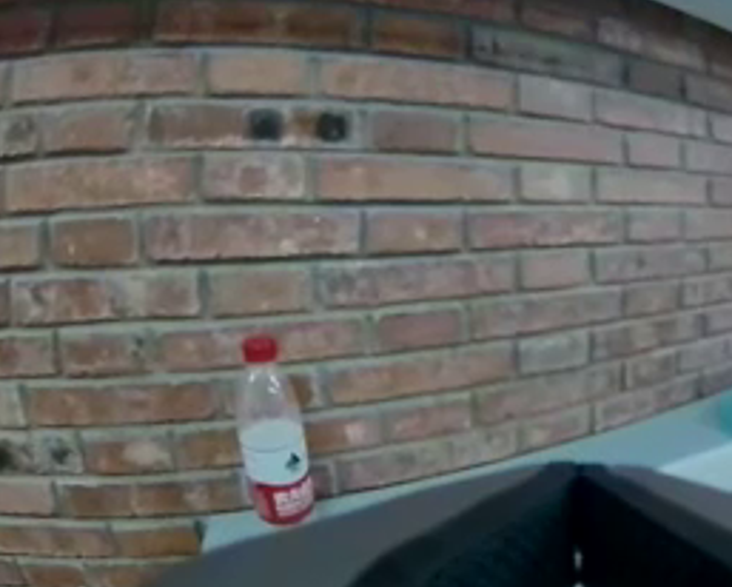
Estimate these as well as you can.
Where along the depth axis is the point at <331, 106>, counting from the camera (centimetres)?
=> 48.5 centimetres
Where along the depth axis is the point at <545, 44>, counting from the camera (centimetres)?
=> 48.1 centimetres
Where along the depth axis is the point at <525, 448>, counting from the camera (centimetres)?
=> 57.4 centimetres
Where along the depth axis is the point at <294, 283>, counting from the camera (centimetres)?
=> 51.4 centimetres
